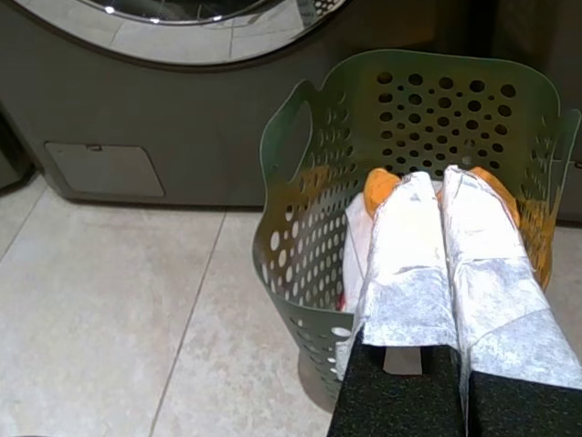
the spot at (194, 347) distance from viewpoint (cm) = 84.6
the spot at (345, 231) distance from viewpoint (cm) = 78.7
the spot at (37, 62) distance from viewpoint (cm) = 82.4
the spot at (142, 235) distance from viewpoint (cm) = 99.5
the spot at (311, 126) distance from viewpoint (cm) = 66.7
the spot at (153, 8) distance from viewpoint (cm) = 72.7
